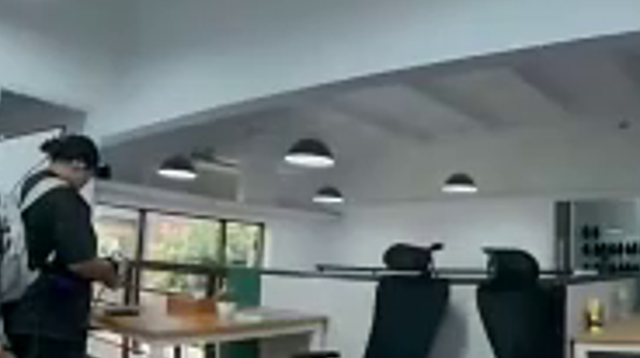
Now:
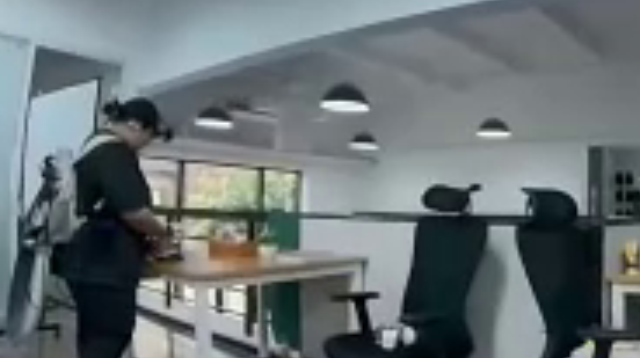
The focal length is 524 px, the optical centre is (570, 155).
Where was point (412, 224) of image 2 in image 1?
[373, 282]
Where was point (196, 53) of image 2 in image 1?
[163, 104]
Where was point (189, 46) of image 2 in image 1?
[156, 97]
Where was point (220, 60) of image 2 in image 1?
[187, 112]
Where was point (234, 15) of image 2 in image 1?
[201, 67]
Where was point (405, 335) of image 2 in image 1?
out of view
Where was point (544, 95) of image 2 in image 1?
[511, 149]
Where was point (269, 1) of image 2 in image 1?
[236, 55]
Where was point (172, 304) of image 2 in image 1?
out of view
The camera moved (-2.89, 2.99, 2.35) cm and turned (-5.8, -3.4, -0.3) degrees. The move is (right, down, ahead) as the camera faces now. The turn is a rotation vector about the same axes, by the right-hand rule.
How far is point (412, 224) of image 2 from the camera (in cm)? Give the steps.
In image 1: (373, 282)
Lens distortion: too large to triangulate
Depth by eye ≈ 265.3 cm
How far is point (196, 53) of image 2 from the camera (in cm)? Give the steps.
In image 1: (163, 104)
Lens distortion: too large to triangulate
Depth by eye ≈ 388.7 cm
